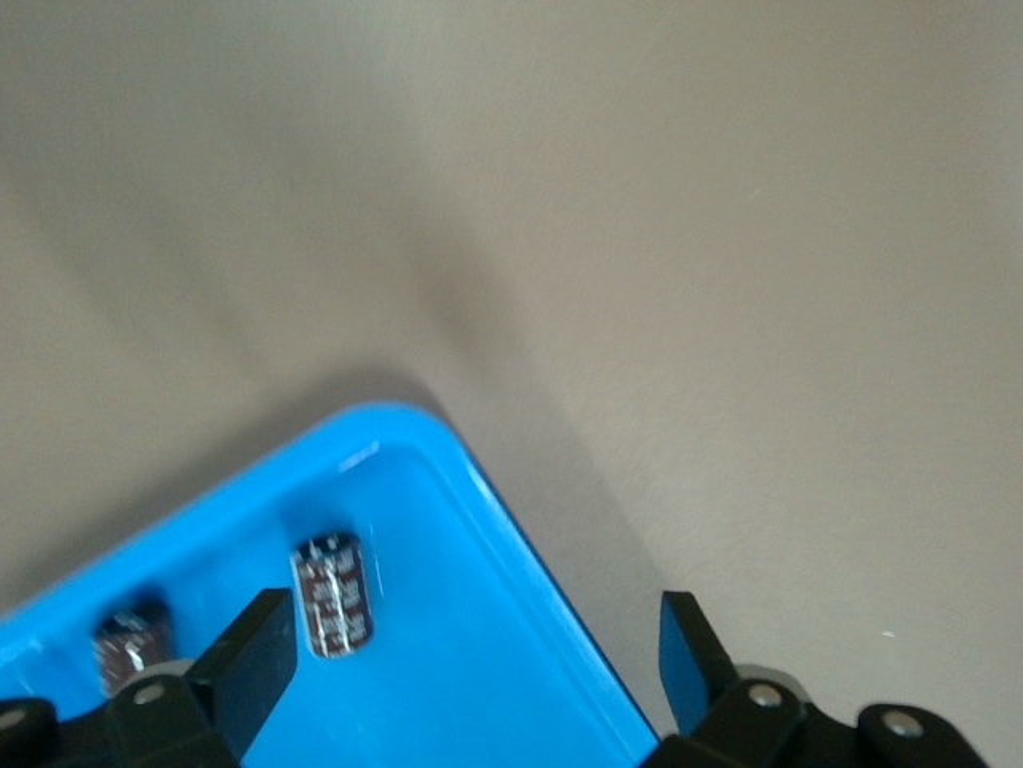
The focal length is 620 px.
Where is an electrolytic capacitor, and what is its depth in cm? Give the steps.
Pixel: (328, 560)
Endpoints: (322, 536), (342, 655)
Size in the image = sqrt((342 - 322)^2 + (655 - 536)^2) = 121 px
Real size ≈ 5.0 cm
Distance from the camera = focal length * real size / size in the image = 620 * 5.0 / 121 = 25.6 cm
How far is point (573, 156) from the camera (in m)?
0.26
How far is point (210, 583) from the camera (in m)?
0.28
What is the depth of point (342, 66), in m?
0.24
